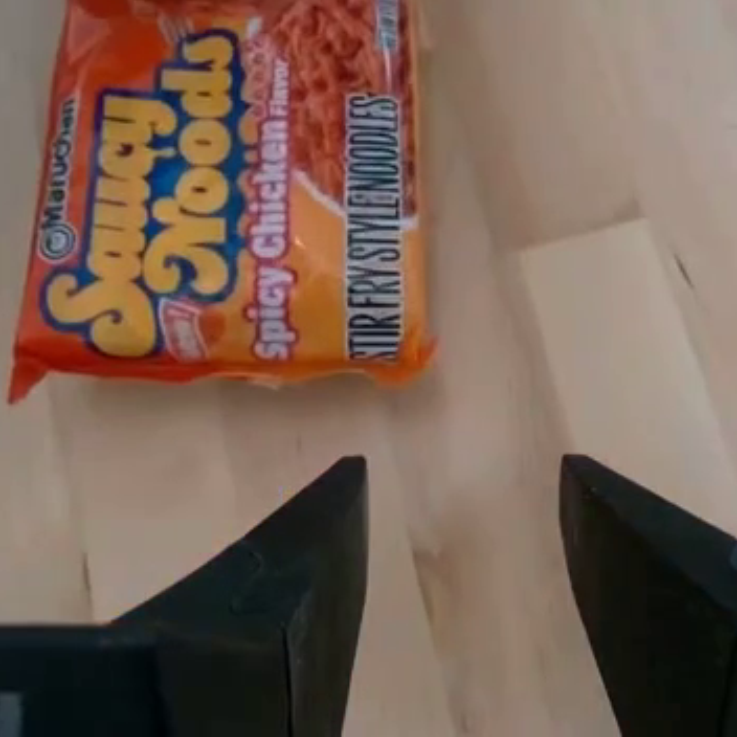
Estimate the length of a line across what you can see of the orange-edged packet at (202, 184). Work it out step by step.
Actual size ≈ 10.0 cm
Endpoints: (41, 192), (417, 174)
Apparent size = √((417 - 41)² + (192 - 174)²) = 376 px
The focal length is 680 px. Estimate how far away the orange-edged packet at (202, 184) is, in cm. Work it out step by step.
Distance from the camera = focal length × actual size / apparent size = 680 × 10.0 / 376 = 18.1 cm
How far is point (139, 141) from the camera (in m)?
0.18
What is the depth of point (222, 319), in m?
0.17
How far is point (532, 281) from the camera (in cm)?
20.2
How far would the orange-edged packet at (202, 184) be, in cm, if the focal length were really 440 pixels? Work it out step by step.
Distance from the camera = focal length × actual size / apparent size = 440 × 10.0 / 376 = 11.7 cm
